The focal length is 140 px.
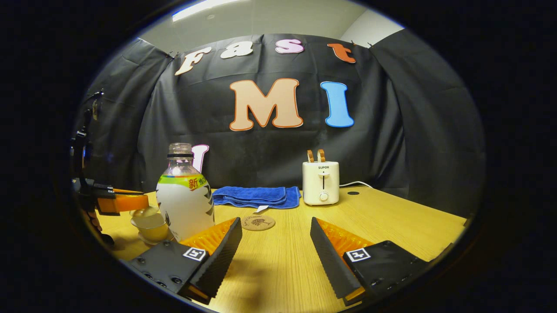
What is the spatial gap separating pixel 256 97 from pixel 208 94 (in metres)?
0.32

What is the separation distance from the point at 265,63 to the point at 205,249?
946mm

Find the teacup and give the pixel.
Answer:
[150,226]

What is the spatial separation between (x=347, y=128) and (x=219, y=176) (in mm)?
744

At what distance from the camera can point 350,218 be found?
0.32m

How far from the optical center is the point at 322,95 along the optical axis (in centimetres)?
64.0

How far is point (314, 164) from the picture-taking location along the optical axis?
445 mm

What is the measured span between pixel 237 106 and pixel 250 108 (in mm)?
79

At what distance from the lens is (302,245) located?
0.752 ft

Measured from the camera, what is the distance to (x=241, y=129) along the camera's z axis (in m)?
0.68

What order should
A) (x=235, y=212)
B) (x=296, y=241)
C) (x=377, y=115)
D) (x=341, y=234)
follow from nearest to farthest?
(x=341, y=234) → (x=296, y=241) → (x=235, y=212) → (x=377, y=115)

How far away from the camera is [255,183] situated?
71.0 centimetres

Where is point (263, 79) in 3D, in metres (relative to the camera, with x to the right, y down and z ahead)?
(-0.090, -0.516, 0.655)

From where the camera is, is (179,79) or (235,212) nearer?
(235,212)

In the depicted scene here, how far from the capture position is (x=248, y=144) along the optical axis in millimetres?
690

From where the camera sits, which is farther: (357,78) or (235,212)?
(357,78)

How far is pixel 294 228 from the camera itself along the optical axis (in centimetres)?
30.6

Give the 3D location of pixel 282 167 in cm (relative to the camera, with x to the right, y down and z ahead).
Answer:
(1.5, 4.1, 68.9)
